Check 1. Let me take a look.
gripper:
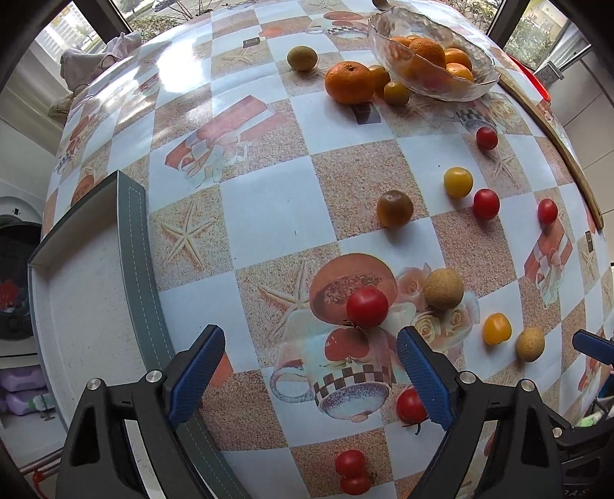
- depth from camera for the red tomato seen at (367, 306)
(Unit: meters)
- 0.119 m
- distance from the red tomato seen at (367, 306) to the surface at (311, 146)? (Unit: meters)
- 0.113 m
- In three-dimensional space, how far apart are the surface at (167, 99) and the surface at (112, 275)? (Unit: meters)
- 0.183 m
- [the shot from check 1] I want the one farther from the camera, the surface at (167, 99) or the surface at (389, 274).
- the surface at (167, 99)
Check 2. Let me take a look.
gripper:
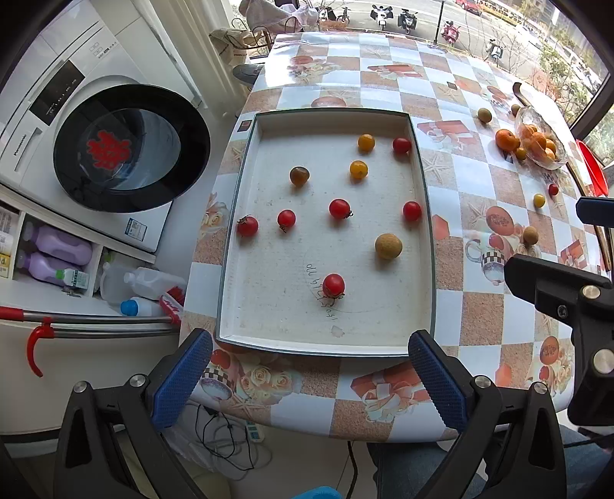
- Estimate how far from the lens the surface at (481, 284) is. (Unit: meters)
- 0.225 m
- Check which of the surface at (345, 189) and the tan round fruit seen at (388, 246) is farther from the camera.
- the surface at (345, 189)
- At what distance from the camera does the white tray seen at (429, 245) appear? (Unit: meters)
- 0.214 m
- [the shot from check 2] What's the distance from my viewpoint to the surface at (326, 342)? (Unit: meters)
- 0.232 m
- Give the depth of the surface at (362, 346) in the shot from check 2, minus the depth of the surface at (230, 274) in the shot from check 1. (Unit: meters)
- 0.084 m
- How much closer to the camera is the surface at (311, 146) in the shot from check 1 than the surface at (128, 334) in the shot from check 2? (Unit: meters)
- 0.251 m
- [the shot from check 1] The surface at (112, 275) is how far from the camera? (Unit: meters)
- 0.145 m
